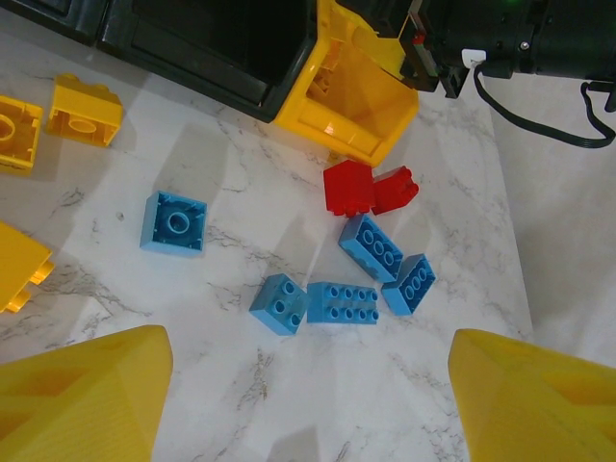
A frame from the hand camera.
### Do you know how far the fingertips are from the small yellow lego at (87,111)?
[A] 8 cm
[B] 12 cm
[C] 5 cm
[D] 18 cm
D

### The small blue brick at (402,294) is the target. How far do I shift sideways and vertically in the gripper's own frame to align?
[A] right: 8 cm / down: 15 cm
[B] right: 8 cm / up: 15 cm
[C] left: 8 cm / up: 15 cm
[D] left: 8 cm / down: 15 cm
A

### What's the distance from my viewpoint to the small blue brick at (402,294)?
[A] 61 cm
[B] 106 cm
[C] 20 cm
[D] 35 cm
D

